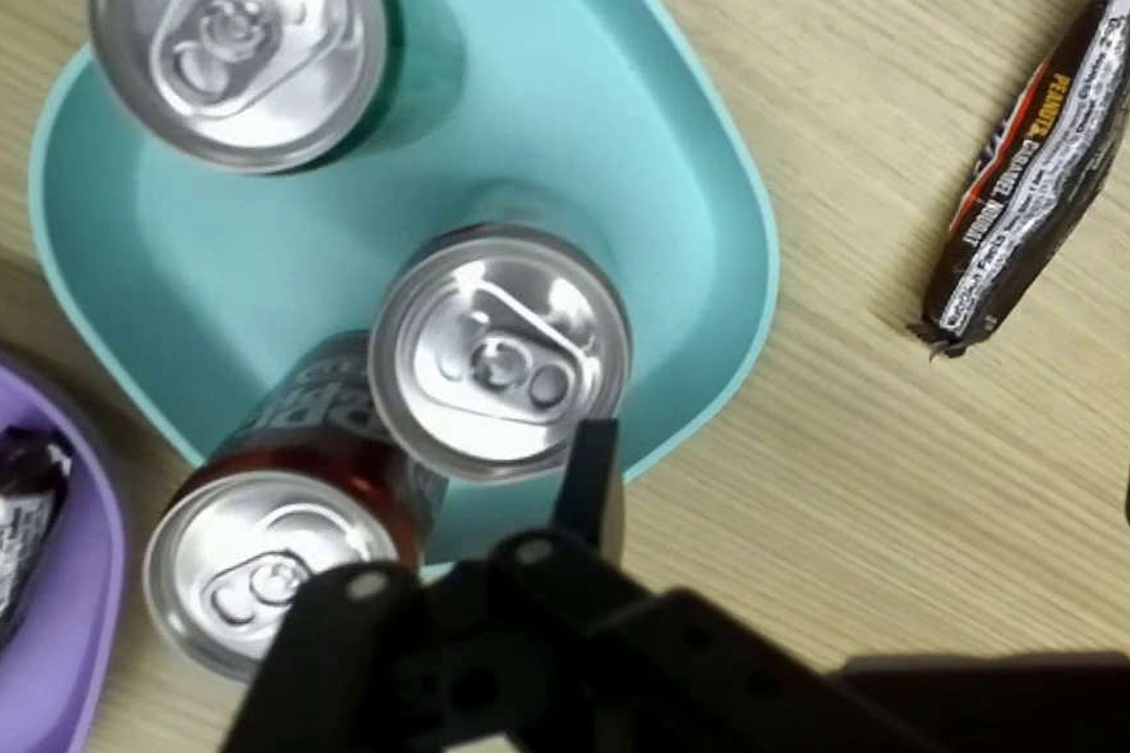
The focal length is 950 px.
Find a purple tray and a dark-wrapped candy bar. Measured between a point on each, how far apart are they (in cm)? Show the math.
Purple tray: at (31, 719), depth ≈ 30.8 cm
Dark-wrapped candy bar: at (1036, 169), depth ≈ 29.0 cm
Difference in the image plane ≈ 36.4 cm
Depth difference = 30.8 - 29.0 = 1.8 cm
Straight-line distance = √(difference in the image plane² + depth difference²) = √(36.4² + 1.8²) = 36.4 cm
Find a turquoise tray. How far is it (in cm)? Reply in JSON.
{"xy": [535, 44], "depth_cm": 28.3}
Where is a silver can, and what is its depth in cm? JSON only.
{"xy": [496, 355], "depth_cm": 19.7}
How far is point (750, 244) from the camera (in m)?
0.292
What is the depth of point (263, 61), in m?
0.177
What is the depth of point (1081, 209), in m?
0.293
